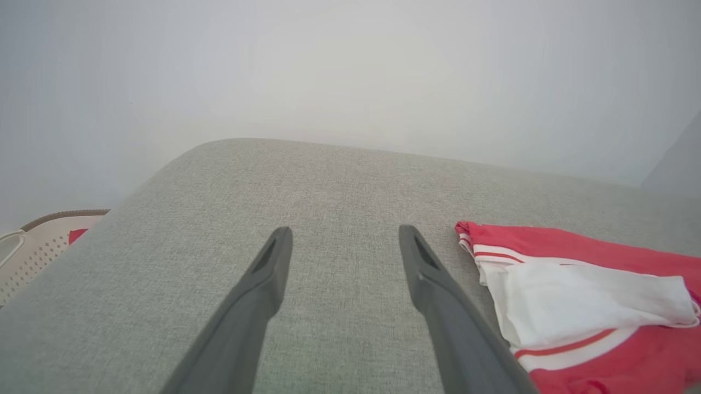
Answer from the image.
- From where this photo was taken, how far away is the surface at [205, 282] in mm?
- 209 millimetres.
- From where this photo was taken, how far away is the jersey located at [575, 295] in mm?
- 182 millimetres.
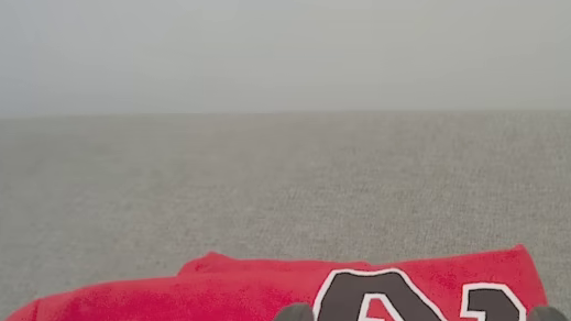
- From where this photo was taken, how far away is the surface at [268, 195] in mm?
- 345 millimetres.
- From where this photo was taken, how far away is the surface at [533, 98] in mm?
- 563 millimetres.
